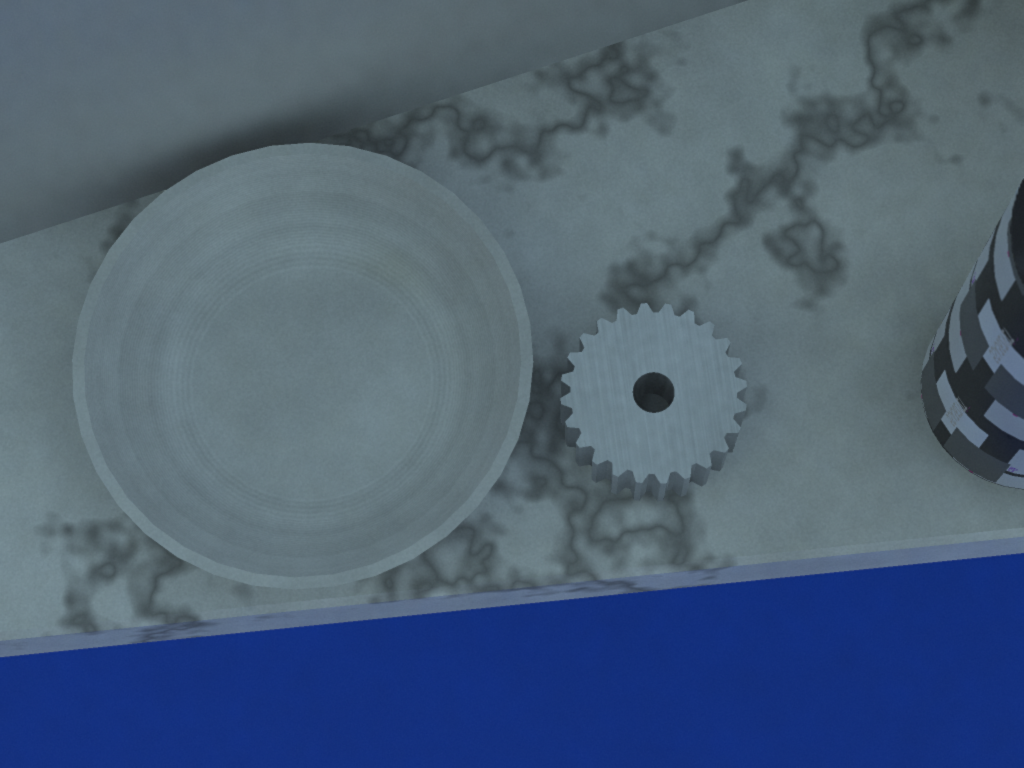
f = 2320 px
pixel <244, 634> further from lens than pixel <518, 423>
yes

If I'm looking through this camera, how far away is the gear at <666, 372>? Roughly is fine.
Roughly 58 cm from the viewpoint.

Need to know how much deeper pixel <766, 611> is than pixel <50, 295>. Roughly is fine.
That's about 85 cm.

